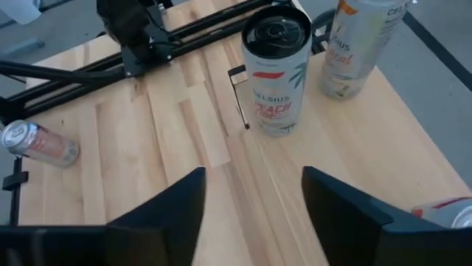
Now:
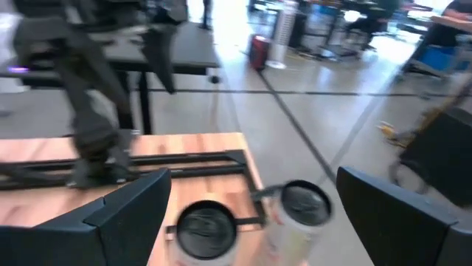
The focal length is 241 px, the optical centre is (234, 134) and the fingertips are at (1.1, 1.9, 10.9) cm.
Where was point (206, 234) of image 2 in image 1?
[276, 37]
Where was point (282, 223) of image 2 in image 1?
[355, 11]
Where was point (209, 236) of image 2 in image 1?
[280, 39]
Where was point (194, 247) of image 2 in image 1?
[266, 51]
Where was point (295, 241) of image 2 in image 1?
[373, 27]
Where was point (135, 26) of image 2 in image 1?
out of view
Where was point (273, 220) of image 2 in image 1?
[343, 14]
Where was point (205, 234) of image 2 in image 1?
[275, 38]
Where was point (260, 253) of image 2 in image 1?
[330, 62]
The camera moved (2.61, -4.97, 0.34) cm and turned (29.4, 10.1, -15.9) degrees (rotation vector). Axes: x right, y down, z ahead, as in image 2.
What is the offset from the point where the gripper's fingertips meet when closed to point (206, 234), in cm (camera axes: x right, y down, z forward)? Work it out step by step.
In image 1: (276, 37)
Lens distortion: small
Corrected for the turn = (276, 37) rotated by (-29.4, -10.1, 15.9) degrees = (238, 173)
Disparity in y = 173 - 234 = -61 px
Pixels from centre = 173 - 134 = 39 px
Depth = (focal length * move down - pixels from centre * move ahead) / disparity = (241 * (-4.97) - 39 * 0.34) / (-61) = (-1197.77 - 13.26) / (-61) = -1211.03 / (-61) = 19.9 cm
Right of the camera = (x - centre x) * depth / focal length = (206 - 234) * 19.9 / 241 = -2.3 cm
Down from the camera = (y - centre y) * depth / focal length = (234 - 134) * 19.9 / 241 = 8.3 cm
Offset = (right, down, depth) - fingertips = (-2.3, 8.3, 19.9) - (1.1, 1.9, 10.9) = (-3.4, 6.4, 9.0) cm
Would closing now pinch that exact spot? no
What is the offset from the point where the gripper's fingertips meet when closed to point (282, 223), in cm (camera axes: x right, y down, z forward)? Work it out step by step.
In image 1: (355, 11)
Lens distortion: small
Corrected for the turn = (355, 11) rotated by (-29.4, -10.1, 15.9) degrees = (307, 172)
Disparity in y = 172 - 223 = -51 px
Pixels from centre = 172 - 134 = 38 px
Depth = (focal length * move down - pixels from centre * move ahead) / disparity = (241 * (-4.97) - 38 * 0.34) / (-51) = (-1197.77 - 12.92) / (-51) = -1210.69 / (-51) = 23.7 cm
Right of the camera = (x - centre x) * depth / focal length = (282 - 234) * 23.7 / 241 = 4.7 cm
Down from the camera = (y - centre y) * depth / focal length = (223 - 134) * 23.7 / 241 = 8.8 cm
Offset = (right, down, depth) - fingertips = (4.7, 8.8, 23.7) - (1.1, 1.9, 10.9) = (3.6, 6.9, 12.8) cm
Would closing now pinch that exact spot? no
